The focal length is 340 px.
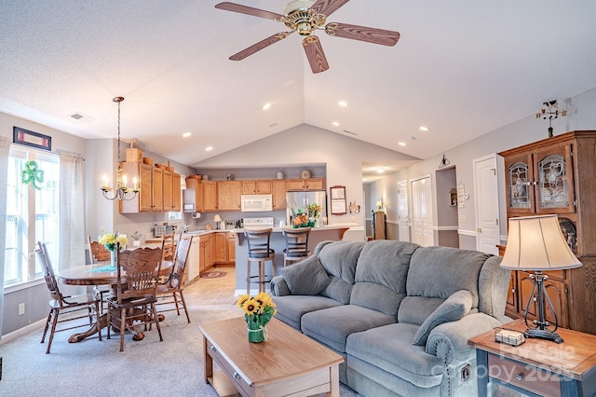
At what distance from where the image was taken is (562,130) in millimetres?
3885

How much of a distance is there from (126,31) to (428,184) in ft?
22.1

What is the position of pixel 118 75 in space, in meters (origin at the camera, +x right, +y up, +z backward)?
(-1.91, 1.30, -3.62)

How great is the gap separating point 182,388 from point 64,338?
2.05 metres

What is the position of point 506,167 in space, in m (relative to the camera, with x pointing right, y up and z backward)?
(2.54, 0.38, -4.15)

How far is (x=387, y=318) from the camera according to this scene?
2.83 m

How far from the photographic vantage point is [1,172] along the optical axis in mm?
3734

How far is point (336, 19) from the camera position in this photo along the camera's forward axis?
12.2ft

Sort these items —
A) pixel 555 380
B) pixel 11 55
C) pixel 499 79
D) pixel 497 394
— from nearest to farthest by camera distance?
pixel 555 380, pixel 497 394, pixel 11 55, pixel 499 79

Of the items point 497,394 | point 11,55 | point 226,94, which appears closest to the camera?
point 497,394

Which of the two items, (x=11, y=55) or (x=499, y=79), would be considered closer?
(x=11, y=55)

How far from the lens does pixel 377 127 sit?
687 centimetres

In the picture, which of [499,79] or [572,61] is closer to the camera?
[572,61]

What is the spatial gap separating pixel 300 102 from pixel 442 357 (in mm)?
5478

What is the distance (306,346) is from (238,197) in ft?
23.0

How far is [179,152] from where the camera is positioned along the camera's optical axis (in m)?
7.24

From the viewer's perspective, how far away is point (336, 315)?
2.90 meters

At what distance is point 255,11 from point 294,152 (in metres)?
6.20

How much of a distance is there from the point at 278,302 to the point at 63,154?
383 centimetres

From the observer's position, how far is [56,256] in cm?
485

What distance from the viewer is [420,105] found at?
205 inches

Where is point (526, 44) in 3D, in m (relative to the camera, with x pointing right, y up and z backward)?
(2.14, 1.44, -3.19)

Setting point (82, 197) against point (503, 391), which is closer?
point (503, 391)
